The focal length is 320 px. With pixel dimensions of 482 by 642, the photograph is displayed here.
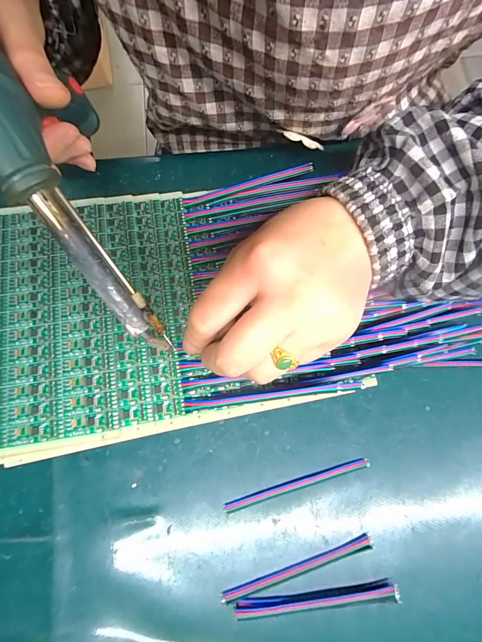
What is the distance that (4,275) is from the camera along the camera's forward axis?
21.4cm

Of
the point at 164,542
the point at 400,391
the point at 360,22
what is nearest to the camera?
the point at 360,22

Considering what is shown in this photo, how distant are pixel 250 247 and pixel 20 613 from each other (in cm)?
25.4

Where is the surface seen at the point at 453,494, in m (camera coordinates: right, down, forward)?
(0.138, 0.112, 0.207)

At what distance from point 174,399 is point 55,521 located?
10.7 centimetres

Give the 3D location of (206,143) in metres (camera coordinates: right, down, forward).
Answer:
(-0.032, -0.165, 0.297)

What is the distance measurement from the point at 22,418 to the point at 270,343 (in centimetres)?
16.0

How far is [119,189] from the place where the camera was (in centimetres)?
25.8

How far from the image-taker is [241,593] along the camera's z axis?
0.194 m

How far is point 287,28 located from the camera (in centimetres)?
16.1

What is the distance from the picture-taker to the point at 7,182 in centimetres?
14.0

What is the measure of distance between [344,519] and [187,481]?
104mm

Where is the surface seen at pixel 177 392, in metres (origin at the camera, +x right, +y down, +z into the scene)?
(-0.041, 0.046, 0.205)

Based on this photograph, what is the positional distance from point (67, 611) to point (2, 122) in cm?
26.5

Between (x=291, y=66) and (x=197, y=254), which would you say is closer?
(x=291, y=66)

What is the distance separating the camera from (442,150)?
165 millimetres

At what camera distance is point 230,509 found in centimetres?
20.7

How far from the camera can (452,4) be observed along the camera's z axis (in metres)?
0.157

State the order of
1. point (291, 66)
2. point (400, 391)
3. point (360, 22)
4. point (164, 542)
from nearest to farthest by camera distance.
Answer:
point (360, 22)
point (291, 66)
point (164, 542)
point (400, 391)

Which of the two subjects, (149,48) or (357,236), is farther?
(149,48)

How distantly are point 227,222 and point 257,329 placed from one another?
4.88 inches

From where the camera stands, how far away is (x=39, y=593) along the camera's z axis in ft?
0.639

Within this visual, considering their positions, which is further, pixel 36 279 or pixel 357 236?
pixel 36 279
